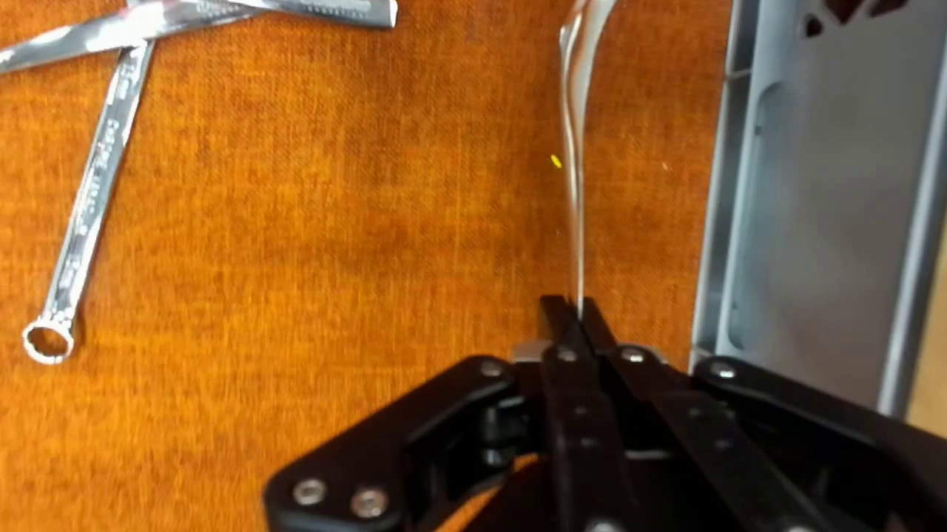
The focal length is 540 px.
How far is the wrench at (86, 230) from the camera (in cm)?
22.3
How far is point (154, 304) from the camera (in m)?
0.231
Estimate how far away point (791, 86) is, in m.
0.231
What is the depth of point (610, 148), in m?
0.248
